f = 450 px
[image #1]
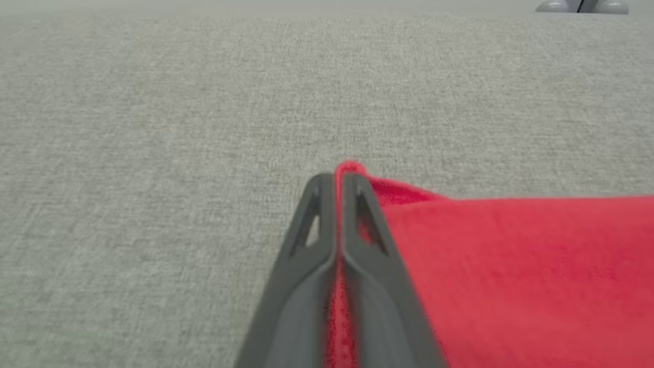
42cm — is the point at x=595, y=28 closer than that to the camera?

yes

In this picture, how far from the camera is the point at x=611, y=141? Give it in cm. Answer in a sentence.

The point at x=611, y=141 sits 16.6cm from the camera.

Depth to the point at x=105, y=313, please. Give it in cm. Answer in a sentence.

From the lens, the point at x=105, y=313 is about 12.5cm away.

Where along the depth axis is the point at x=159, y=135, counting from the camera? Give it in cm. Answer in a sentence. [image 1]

The range from the camera to the point at x=159, y=135 is 17.7cm.

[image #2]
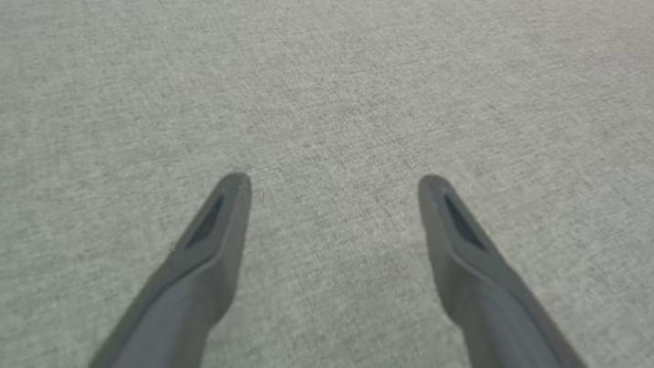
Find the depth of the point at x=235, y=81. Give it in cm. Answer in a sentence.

From the look of it, the point at x=235, y=81 is 17.1cm from the camera.

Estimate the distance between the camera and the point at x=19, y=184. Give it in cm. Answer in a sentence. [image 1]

The z-distance from the camera to the point at x=19, y=184 is 16.1cm.

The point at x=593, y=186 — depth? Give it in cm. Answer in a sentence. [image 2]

The point at x=593, y=186 is at a depth of 15.4cm.

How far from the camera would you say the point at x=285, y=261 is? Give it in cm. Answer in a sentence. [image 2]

The camera is separated from the point at x=285, y=261 by 12.3cm.

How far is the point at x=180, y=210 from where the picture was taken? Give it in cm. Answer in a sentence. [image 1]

From where the picture was taken, the point at x=180, y=210 is about 14.9cm away.

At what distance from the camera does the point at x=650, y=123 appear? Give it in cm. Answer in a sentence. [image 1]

The camera sees the point at x=650, y=123 at a depth of 17.3cm.

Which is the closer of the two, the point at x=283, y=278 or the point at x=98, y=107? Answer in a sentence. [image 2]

Weighing the point at x=283, y=278 against the point at x=98, y=107 for camera distance, the nearer is the point at x=283, y=278.

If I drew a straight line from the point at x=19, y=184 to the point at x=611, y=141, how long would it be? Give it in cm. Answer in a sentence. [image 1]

The point at x=611, y=141 lies at a distance from the point at x=19, y=184 of about 21.8cm.

